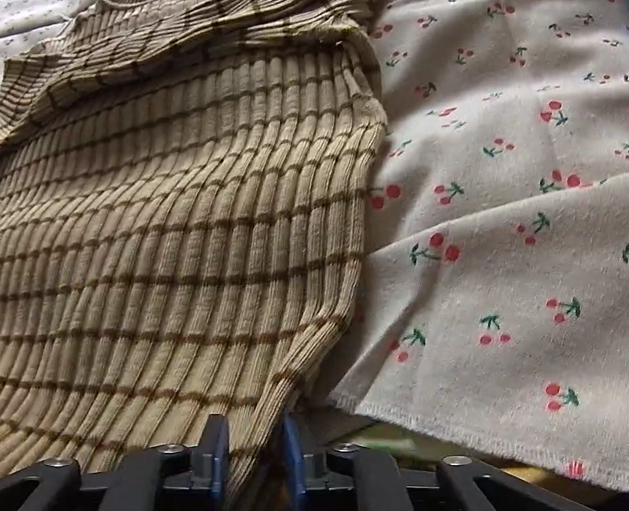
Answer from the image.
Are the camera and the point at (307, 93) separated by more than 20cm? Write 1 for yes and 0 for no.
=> 1
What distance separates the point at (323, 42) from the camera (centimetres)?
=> 28.9
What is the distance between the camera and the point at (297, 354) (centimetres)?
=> 18.0
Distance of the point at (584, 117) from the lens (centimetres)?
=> 20.4
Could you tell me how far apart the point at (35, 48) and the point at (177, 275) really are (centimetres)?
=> 41.0
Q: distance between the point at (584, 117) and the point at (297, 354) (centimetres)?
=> 16.5
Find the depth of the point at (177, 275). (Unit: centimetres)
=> 22.8
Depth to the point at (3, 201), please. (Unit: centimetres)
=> 34.8
